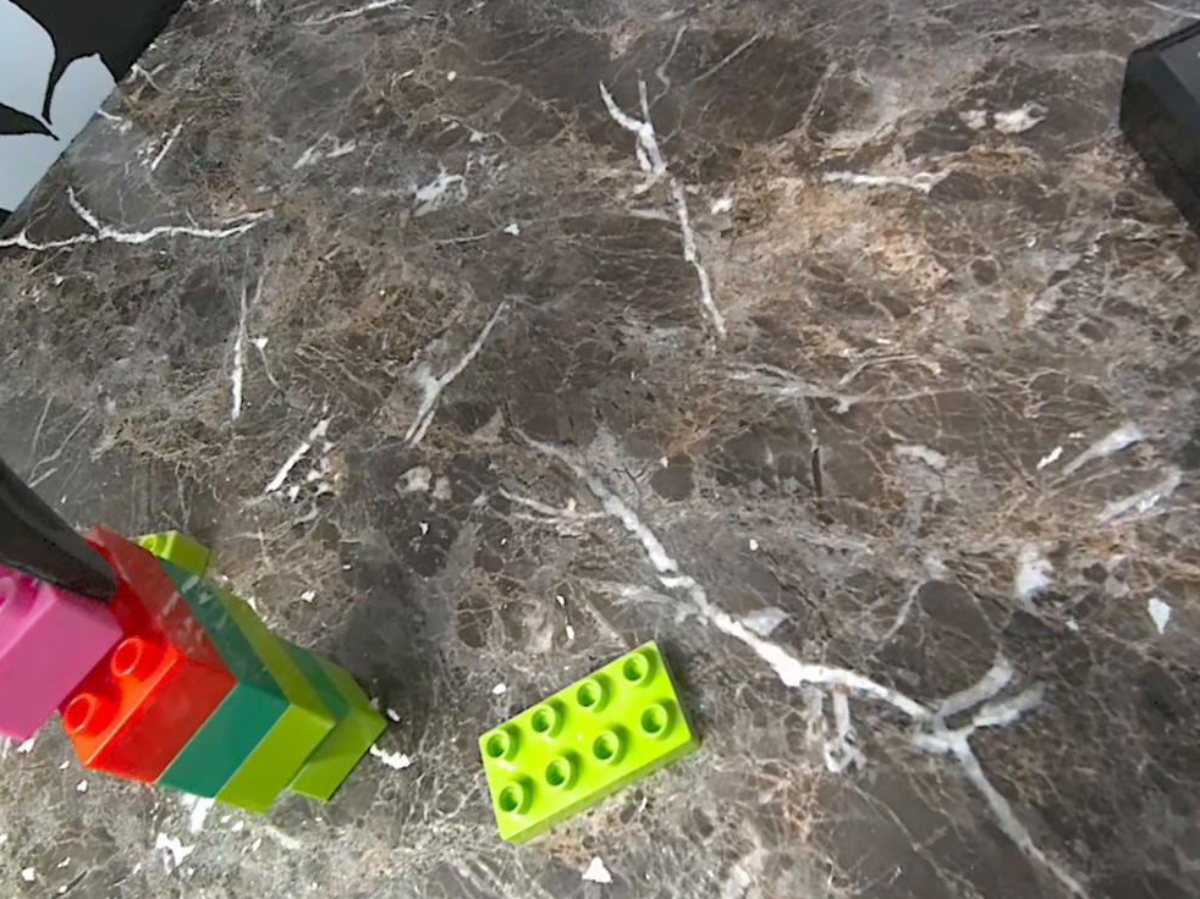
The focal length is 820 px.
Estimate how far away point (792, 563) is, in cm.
25.5
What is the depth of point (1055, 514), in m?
0.23
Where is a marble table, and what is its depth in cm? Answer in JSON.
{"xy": [738, 258], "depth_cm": 31.8}
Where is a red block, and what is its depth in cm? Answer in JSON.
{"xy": [180, 688], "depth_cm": 20.2}
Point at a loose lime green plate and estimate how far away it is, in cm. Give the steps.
Location: (585, 740)
Opposite edges: (490, 797), (678, 691)
Size in pixels = sqrt((678 - 490)**2 + (797 - 691)**2) = 216 px
True size ~ 6.4 cm
Depth = focal length * true size / size in pixels = 820 * 6.4 / 216 = 24.3 cm
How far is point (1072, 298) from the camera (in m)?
0.26
